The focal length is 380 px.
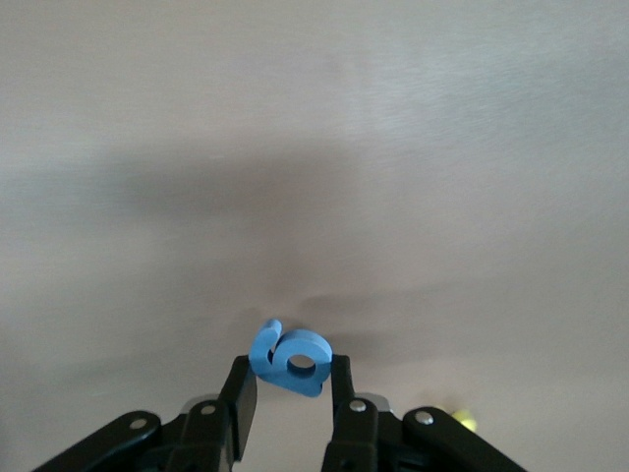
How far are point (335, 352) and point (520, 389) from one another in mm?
94

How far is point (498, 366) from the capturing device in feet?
0.596

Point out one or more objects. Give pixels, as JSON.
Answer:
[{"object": "blue letter", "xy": [292, 359]}]

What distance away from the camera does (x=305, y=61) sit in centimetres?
14.8

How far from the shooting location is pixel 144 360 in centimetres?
17.9

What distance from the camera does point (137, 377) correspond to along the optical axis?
0.181 meters

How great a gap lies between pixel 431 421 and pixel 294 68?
13.2 centimetres

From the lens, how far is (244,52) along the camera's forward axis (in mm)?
147

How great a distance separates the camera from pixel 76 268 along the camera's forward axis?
0.168m

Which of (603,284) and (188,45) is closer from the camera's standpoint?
(188,45)

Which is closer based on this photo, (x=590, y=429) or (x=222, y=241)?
(x=222, y=241)

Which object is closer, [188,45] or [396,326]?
[188,45]

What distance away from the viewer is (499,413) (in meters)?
0.188

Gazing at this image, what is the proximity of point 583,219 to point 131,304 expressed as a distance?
8.05 inches

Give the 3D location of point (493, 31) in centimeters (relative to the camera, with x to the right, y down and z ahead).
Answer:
(6.9, -8.0, 14.6)

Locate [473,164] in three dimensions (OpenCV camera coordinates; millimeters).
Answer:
(65, -30, 158)

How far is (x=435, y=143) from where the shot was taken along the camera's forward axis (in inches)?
6.15

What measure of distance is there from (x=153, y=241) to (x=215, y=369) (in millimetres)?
67
